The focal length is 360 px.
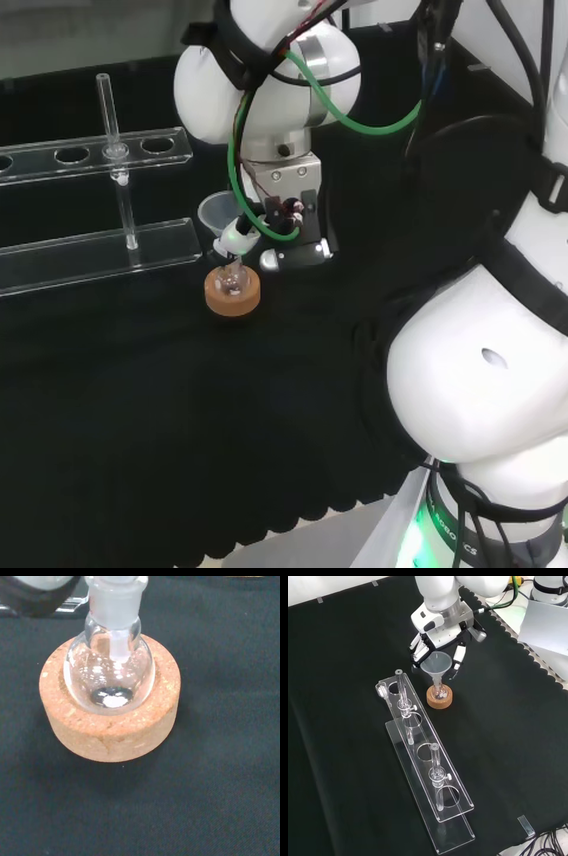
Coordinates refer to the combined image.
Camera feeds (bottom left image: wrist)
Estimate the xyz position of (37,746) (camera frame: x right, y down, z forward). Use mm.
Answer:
(-59, 18, 203)

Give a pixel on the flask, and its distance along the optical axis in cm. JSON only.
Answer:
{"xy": [110, 673], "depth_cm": 17.7}

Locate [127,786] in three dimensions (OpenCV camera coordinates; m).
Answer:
(-0.007, 0.038, 0.190)

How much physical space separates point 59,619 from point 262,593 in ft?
0.529

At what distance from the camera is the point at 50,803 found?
184 millimetres

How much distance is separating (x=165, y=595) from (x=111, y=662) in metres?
0.135

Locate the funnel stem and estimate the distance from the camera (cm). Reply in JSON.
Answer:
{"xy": [117, 646], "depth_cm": 17.0}

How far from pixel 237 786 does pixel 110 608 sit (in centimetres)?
11.3

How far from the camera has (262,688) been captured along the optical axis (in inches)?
9.12

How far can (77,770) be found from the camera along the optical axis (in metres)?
0.195

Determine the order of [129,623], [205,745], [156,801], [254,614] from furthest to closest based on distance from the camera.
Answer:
[254,614] > [205,745] > [156,801] > [129,623]

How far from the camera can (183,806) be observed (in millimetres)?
185

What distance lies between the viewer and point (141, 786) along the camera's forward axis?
190 millimetres

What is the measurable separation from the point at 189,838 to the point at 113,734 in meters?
0.063

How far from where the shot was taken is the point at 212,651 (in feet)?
0.821

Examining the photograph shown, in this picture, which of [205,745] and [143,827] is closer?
[143,827]

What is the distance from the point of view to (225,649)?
9.92 inches

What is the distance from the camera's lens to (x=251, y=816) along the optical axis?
18.3 centimetres
